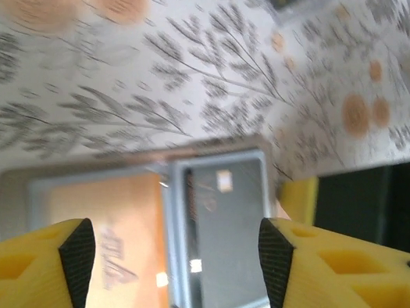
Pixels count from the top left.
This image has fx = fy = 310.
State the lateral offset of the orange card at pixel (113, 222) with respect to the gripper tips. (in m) Should be 0.029 m left.
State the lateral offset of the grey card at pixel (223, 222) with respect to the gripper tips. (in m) Should be 0.028 m right.
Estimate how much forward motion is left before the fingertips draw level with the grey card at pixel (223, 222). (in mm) Approximately 64 mm.
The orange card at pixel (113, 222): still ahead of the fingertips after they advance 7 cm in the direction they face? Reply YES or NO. NO
